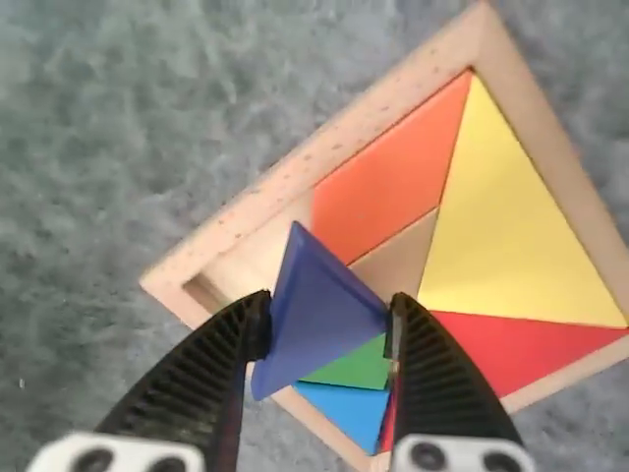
Which has more distance from the camera: pixel (141, 153) or pixel (222, 18)? Use a full sentence. In this photo, of pixel (222, 18) and pixel (141, 153), the more distant one is pixel (141, 153).
Can you tell how far pixel (258, 86) is from the camera? No need to be exact. Use a full sentence. Measured from the camera, pixel (258, 86) is 0.13 m away.
Less than 0.2 m from the camera: is that where pixel (436, 327) is? Answer yes or no. Yes.
what depth is pixel (408, 128) at
No need to be exact. Use a full sentence. Relative to the camera, pixel (408, 128) sits at a depth of 0.12 m.
Tell me the distance from the camera to pixel (52, 193). No need to be exact. Use a full sentence. From the viewpoint of this photo, pixel (52, 193) is 0.15 m away.
